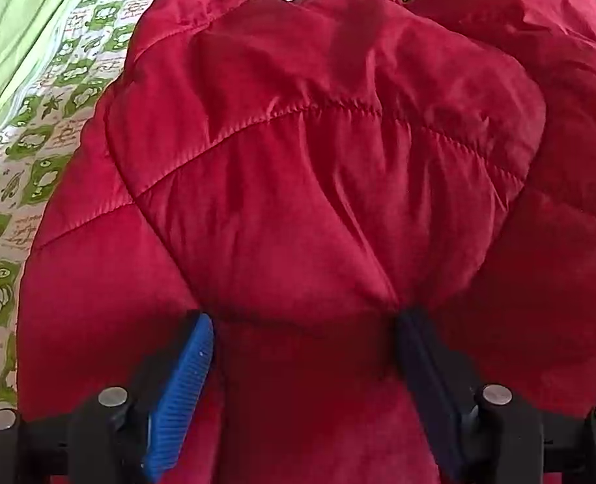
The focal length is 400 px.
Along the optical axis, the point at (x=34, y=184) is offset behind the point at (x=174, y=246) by 13.0 centimetres.
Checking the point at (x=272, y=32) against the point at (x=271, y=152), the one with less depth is the point at (x=271, y=152).
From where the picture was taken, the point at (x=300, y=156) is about 12.5 centimetres away.
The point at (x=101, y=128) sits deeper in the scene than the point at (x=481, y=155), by 3.0 centimetres.
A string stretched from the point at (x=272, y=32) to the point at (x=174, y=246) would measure 11.1 centimetres.
